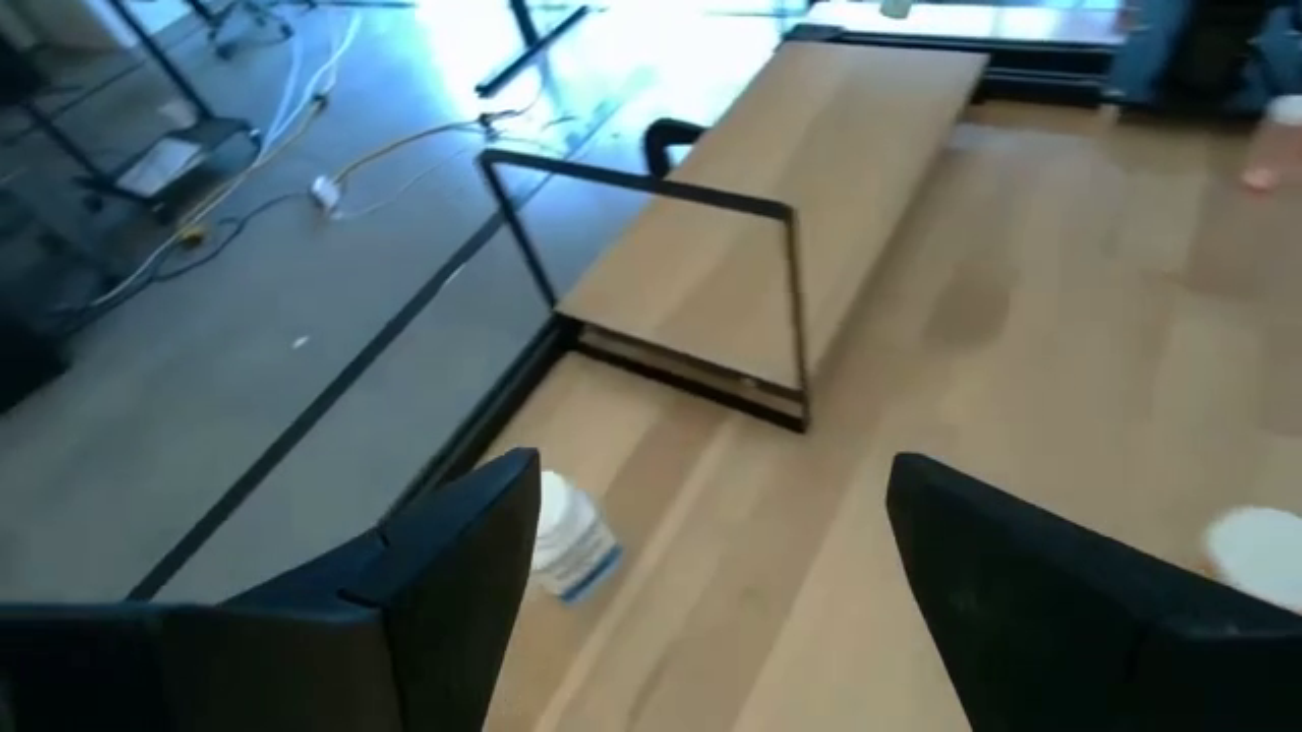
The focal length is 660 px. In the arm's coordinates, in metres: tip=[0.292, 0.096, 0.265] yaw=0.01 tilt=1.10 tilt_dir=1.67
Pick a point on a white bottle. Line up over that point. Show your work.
White bottle: at (576, 547)
Spot straight below the gripper: below the picture
Gap right in the picture ≈ -0.096 m
Gap up in the picture ≈ 0.113 m
Picture right, in the arm's axes = (cos(yaw), sin(yaw)) = (cos(0.01), sin(0.01)) = (1.000, 0.010)
Picture up, in the arm's axes = (-sin(yaw), cos(yaw)) = (-0.010, 1.000)
Move = gap right · picture right + gap up · picture up = -0.096 · (1.000, 0.010) + 0.113 · (-0.010, 1.000) = (-0.097, 0.112) m
Goal = tip + move = (0.292, 0.096) + (-0.097, 0.112) = (0.195, 0.208) m
Distance to move = √((-0.097)² + 0.112²) = 0.148 m
Lined up to begin with (within 0.02 m)? 0.148 ≥ 0.02, so no
